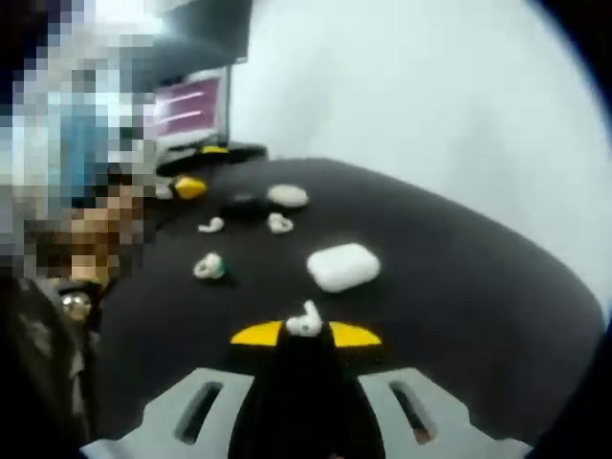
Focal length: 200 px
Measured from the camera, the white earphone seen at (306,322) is 11.5 cm away.
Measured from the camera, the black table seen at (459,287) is 15.6 cm away.
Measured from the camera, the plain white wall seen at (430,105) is 42.1 cm away.
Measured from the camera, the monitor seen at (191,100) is 56.8 cm away.
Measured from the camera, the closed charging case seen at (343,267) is 16.0 cm away.
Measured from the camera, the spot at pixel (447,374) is 8.2 cm away.
